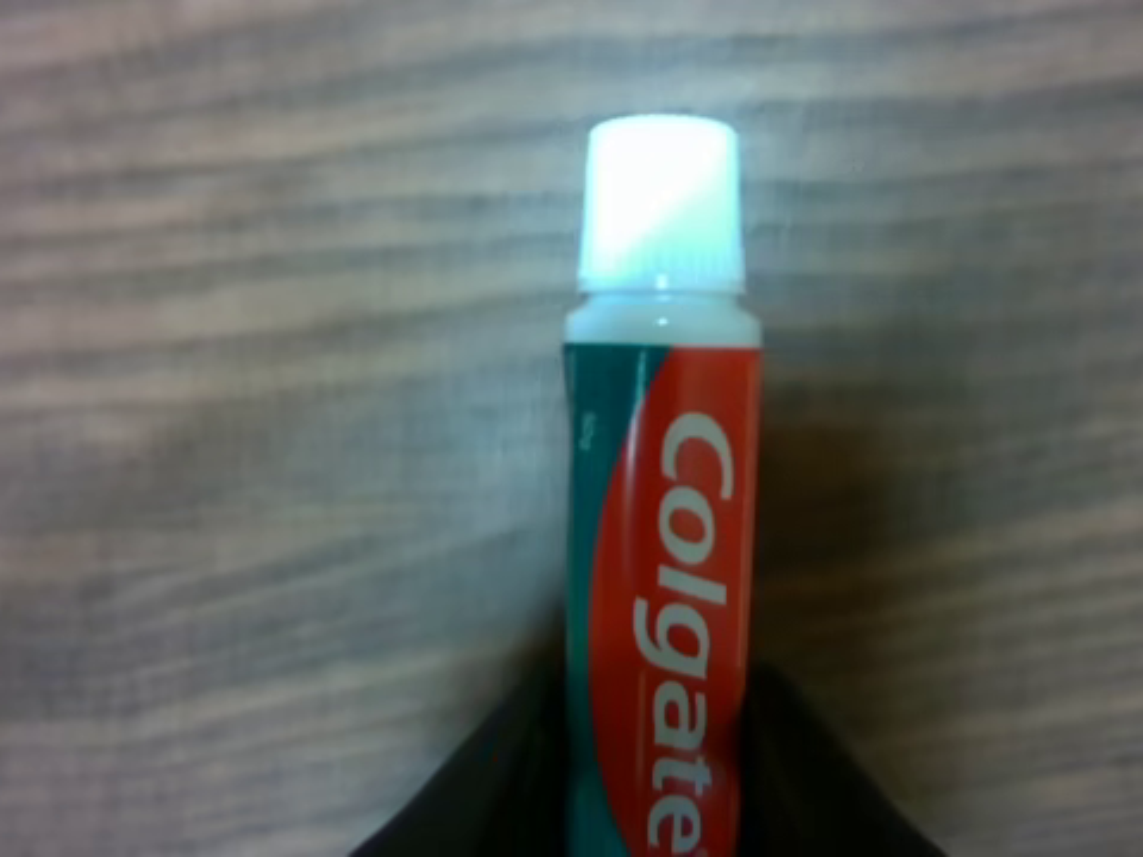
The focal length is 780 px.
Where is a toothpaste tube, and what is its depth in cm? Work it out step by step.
Pixel: (663, 336)
Edge pixels: (572, 486), (753, 486)
Apparent span = 753 − 572 = 181 px
True span ≈ 1.8 cm
Distance from the camera = focal length × true span ÷ apparent span = 780 × 1.8 ÷ 181 = 7.8 cm
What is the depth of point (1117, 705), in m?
0.10
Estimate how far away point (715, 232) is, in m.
0.08
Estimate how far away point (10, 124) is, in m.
0.10
